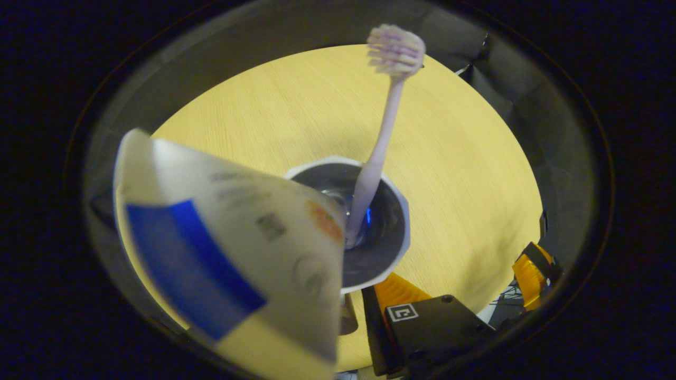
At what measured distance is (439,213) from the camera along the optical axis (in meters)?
0.190

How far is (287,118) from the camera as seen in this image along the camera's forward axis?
17.5 cm

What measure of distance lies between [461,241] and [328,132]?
0.246 metres

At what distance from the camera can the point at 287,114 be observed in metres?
0.176

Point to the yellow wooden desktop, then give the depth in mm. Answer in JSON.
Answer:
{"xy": [465, 174], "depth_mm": 210}

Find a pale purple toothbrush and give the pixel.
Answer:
(383, 132)

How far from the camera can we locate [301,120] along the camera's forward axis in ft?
0.581

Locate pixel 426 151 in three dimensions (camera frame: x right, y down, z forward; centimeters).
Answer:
(12.4, -6.7, 20.7)

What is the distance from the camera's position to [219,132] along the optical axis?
16.1 cm

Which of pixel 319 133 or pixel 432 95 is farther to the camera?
pixel 432 95

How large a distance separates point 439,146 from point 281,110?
22.8 centimetres

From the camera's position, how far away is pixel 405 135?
208 mm

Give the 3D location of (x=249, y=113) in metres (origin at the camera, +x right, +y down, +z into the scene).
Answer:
(-0.113, -0.116, 0.171)

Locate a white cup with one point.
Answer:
(404, 221)

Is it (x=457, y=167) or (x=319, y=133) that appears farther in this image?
(x=457, y=167)

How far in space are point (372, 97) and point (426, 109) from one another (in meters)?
0.111

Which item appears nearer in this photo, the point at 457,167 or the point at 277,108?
the point at 277,108

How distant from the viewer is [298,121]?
0.176 m

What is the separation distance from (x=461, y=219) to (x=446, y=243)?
0.155ft

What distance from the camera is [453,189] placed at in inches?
7.88
